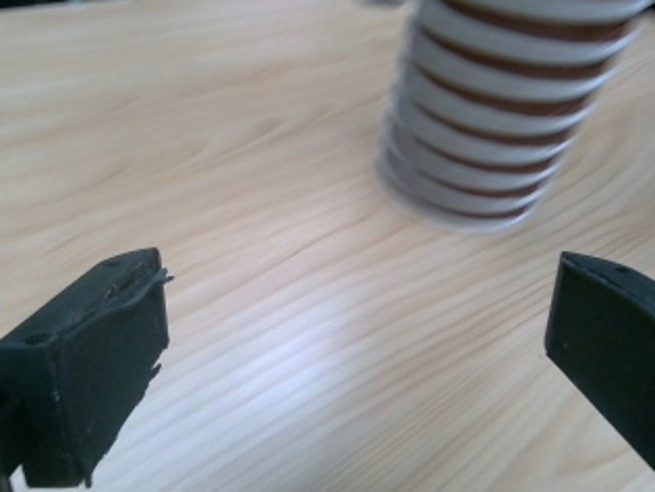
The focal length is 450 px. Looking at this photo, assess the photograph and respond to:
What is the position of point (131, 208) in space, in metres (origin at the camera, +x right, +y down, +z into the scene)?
(-0.094, -0.018, 0.211)

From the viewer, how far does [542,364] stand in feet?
0.58

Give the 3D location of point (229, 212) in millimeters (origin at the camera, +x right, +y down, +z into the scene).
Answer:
(-48, -16, 216)

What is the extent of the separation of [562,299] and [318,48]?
316 millimetres

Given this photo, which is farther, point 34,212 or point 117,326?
point 34,212

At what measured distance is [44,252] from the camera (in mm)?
188

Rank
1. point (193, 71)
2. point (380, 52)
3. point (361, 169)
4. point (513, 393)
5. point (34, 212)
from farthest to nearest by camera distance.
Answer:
point (380, 52) → point (193, 71) → point (361, 169) → point (34, 212) → point (513, 393)

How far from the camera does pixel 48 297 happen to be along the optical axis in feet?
0.57

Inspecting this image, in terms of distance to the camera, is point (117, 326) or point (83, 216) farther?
point (83, 216)

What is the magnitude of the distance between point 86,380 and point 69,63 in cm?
31.1

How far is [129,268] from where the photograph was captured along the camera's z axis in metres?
0.08

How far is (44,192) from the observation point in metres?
0.21

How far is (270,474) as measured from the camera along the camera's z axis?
0.455 feet

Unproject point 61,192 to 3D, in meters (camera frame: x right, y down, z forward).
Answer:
(-0.130, -0.026, 0.214)

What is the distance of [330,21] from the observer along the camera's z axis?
0.40 metres

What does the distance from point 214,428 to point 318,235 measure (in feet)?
0.32

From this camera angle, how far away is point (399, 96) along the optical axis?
21.4 cm

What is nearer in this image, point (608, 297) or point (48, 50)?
point (608, 297)

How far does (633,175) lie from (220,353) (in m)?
0.26

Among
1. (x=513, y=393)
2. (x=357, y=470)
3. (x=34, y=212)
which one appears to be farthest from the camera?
(x=34, y=212)

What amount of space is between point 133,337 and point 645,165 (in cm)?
31.5

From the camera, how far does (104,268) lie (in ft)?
0.27

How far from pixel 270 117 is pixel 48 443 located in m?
0.24
